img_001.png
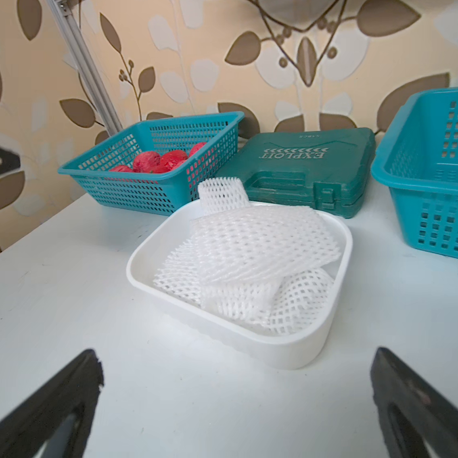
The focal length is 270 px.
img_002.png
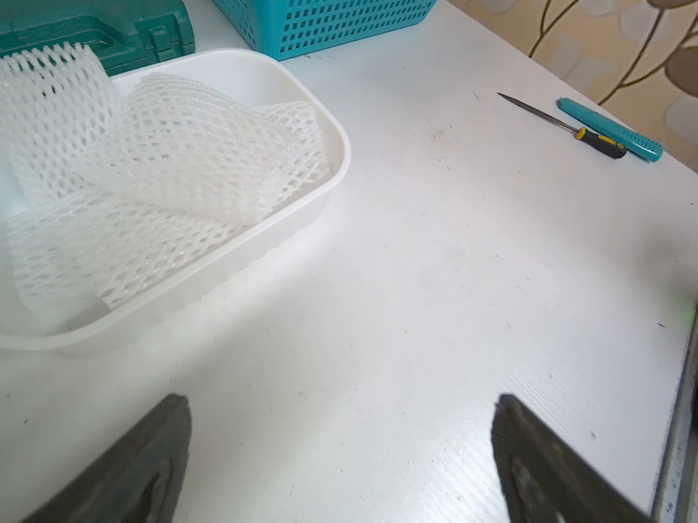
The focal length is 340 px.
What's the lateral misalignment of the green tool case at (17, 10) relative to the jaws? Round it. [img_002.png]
left by 27 cm
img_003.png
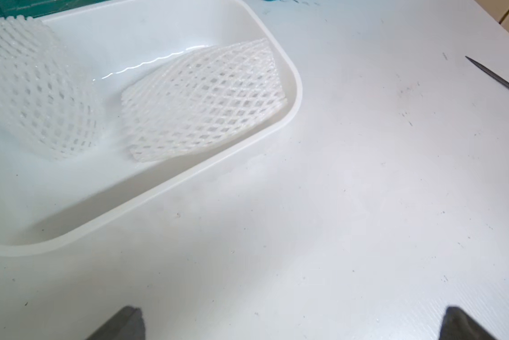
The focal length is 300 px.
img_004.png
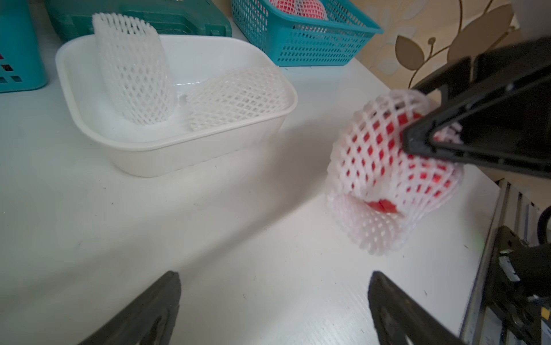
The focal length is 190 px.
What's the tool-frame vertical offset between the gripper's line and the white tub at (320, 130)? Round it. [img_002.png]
up by 3 cm
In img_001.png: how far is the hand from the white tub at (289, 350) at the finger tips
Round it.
~15 cm
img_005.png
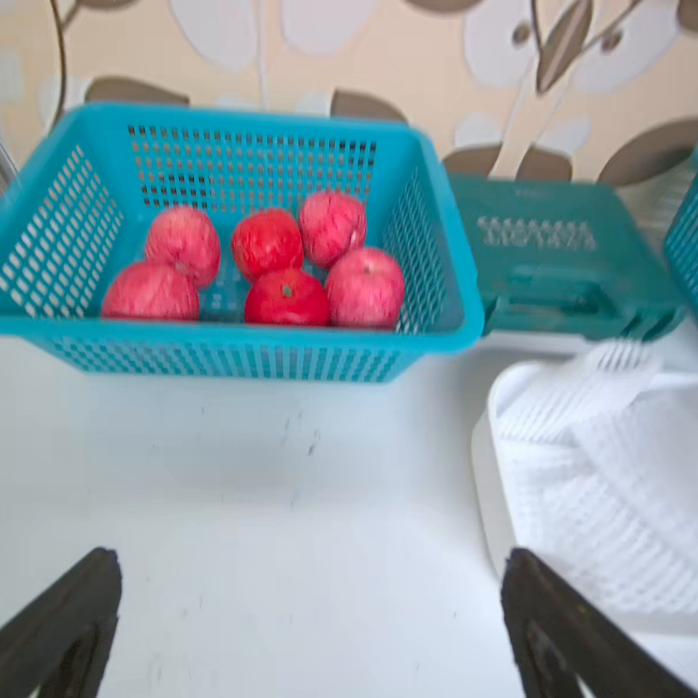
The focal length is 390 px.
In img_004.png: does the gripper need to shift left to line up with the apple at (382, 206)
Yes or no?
no
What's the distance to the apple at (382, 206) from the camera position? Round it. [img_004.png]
~14 cm
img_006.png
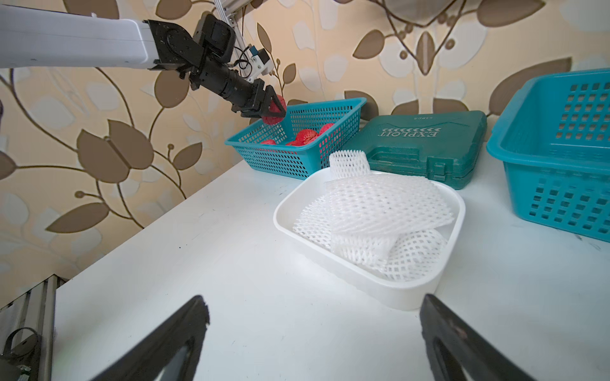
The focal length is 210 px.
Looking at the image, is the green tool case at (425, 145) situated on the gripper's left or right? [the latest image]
right
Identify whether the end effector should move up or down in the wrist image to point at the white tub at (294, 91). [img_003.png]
up
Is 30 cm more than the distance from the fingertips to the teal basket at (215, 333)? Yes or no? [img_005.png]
yes
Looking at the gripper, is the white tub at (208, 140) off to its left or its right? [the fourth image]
left
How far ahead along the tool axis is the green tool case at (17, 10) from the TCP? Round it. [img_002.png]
~26 cm
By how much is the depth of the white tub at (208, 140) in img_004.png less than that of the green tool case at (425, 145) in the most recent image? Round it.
18 cm
